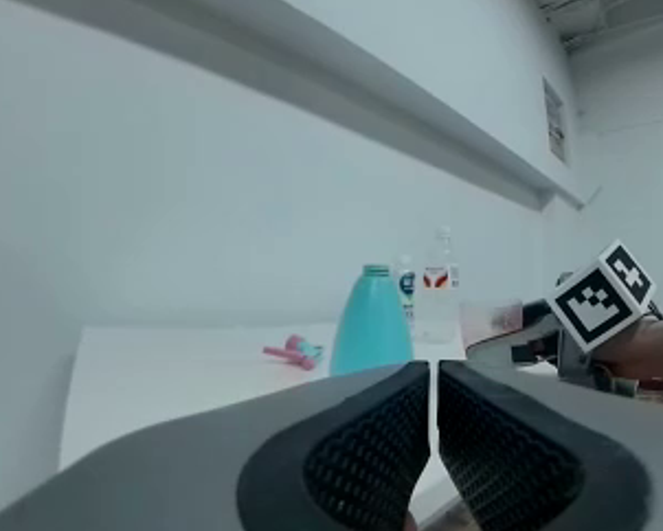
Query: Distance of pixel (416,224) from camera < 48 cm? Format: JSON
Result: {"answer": false}
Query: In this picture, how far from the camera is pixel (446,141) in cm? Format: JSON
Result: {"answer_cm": 119.0}
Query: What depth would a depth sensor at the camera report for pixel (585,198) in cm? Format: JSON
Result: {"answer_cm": 197.5}
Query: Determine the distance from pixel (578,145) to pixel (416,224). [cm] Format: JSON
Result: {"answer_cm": 191.5}
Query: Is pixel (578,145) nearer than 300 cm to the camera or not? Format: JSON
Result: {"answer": true}
